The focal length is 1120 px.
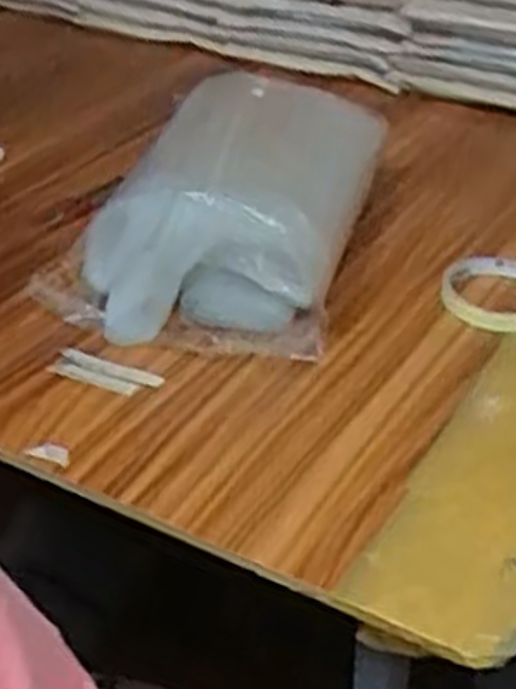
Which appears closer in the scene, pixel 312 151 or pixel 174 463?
pixel 174 463

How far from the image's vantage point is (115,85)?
4.304 feet

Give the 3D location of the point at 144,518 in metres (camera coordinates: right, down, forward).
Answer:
(-0.062, 0.096, 0.612)

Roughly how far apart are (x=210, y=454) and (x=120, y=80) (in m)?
0.771

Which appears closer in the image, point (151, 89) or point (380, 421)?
point (380, 421)

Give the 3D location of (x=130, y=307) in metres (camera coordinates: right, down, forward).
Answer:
(-0.088, -0.026, 0.773)

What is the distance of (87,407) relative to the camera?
70.3 centimetres

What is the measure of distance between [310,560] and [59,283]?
29.2 centimetres

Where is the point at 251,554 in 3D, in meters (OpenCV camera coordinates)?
(-0.003, 0.109, 0.580)

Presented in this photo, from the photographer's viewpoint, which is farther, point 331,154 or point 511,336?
point 331,154

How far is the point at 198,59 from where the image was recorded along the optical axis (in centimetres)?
128.6

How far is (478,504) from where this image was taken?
0.626 meters

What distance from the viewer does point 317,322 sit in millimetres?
751

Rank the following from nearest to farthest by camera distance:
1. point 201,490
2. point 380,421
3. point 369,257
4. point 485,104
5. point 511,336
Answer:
point 201,490 < point 380,421 < point 511,336 < point 369,257 < point 485,104

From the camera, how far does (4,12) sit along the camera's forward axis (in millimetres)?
1371

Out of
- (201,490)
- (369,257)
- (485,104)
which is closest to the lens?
(201,490)

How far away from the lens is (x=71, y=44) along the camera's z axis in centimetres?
136.1

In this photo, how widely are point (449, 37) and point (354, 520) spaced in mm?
678

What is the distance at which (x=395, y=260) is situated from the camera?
2.886 feet

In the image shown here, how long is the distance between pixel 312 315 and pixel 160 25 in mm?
656

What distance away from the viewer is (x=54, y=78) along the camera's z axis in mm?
1326

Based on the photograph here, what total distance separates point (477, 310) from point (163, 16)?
66.2 cm

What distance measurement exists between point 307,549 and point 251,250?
236 millimetres
